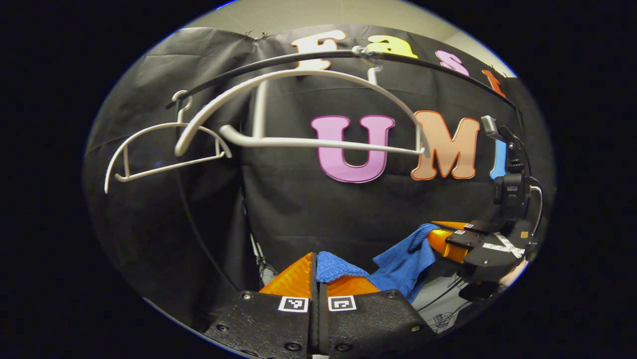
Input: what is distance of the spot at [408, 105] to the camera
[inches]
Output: 16.8in from the camera.
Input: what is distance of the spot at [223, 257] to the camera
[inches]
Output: 24.3in from the camera.
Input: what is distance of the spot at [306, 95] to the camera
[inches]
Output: 21.8in from the camera.
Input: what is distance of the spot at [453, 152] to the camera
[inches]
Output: 16.0in from the camera.
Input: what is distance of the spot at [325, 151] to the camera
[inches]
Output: 22.8in from the camera.
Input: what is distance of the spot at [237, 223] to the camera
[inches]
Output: 28.4in from the camera.
